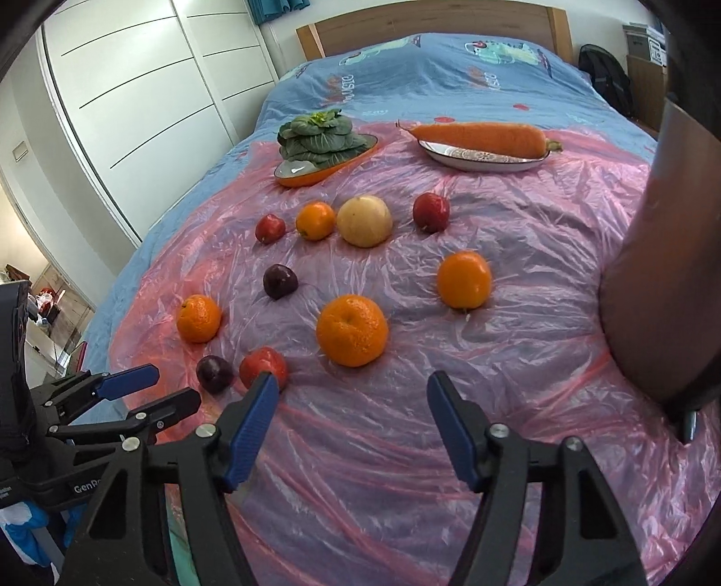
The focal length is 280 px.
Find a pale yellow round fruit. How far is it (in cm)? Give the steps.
Pixel: (364, 220)
Edges: (340, 235), (388, 208)
Span in the image = √((388 − 340)² + (235 − 208)²) = 55 px
Physical span ≈ 4.9 cm
Depth = focal length × physical span / span in the image = 280 × 4.9 / 55 = 24.9 cm
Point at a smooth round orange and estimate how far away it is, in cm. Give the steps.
Pixel: (351, 330)
Edges: (336, 299), (368, 363)
Span in the image = √((368 − 336)² + (363 − 299)²) = 72 px
Physical span ≈ 4.4 cm
Depth = focal length × physical span / span in the image = 280 × 4.4 / 72 = 17.1 cm
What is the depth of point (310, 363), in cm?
17.9
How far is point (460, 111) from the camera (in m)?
0.464
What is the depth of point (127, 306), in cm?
33.1
